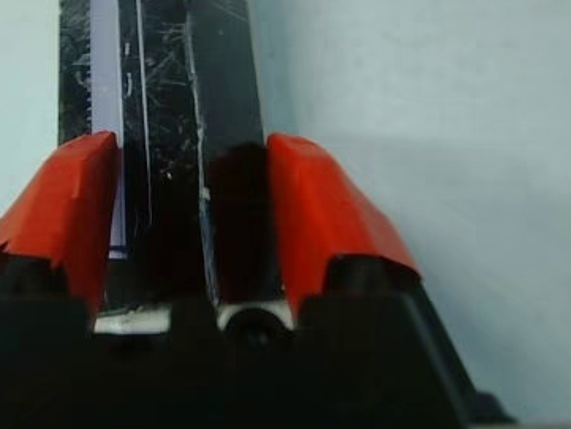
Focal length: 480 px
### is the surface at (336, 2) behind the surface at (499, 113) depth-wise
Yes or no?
Yes.

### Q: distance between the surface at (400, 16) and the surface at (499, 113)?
Straight line: 4.2 cm.

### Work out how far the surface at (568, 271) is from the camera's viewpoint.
I'd say 12.3 cm.

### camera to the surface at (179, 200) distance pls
About 10.9 cm from the camera.

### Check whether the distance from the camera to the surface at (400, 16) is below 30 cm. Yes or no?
Yes.

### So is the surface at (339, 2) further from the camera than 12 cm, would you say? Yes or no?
Yes.

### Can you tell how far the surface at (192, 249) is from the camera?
That's 10.5 cm.

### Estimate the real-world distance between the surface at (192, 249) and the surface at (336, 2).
roughly 10.2 cm

